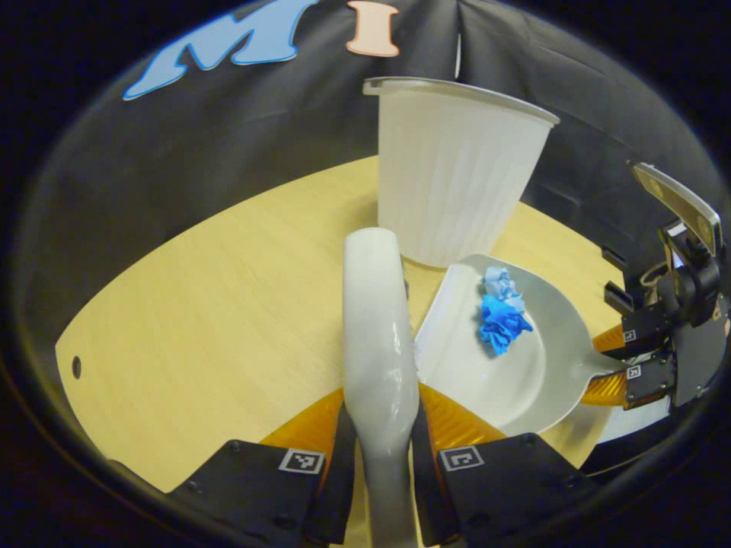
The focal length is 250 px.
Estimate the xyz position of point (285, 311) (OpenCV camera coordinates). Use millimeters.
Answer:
(-118, 63, 338)

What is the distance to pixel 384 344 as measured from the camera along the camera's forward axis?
0.118 metres

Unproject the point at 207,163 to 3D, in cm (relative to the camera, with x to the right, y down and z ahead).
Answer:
(-33.9, -26.5, 37.8)

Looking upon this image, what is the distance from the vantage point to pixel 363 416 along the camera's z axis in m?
0.100

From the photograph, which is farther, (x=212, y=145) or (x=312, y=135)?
(x=312, y=135)

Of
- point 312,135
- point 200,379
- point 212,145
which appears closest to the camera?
point 200,379

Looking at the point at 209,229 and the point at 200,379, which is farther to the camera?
the point at 209,229

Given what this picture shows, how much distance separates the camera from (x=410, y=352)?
0.391 ft

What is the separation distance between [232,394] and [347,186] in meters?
0.563

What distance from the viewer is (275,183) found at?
540 mm

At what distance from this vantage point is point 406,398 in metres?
0.101

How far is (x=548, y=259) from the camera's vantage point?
0.392 meters

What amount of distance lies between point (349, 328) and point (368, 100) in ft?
2.487

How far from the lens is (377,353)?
0.116 m

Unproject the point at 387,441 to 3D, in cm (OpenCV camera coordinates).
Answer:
(0.9, 9.2, 9.0)

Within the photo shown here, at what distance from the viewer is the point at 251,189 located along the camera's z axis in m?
0.498

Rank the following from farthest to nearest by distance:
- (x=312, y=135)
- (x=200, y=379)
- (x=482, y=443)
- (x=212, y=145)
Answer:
(x=312, y=135), (x=212, y=145), (x=200, y=379), (x=482, y=443)

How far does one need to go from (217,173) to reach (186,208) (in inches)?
4.28

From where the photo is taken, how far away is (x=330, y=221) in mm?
480

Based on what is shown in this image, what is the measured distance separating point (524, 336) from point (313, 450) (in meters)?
0.320

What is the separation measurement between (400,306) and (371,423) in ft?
0.244

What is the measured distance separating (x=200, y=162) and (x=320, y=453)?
562 mm

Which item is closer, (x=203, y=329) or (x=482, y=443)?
(x=482, y=443)
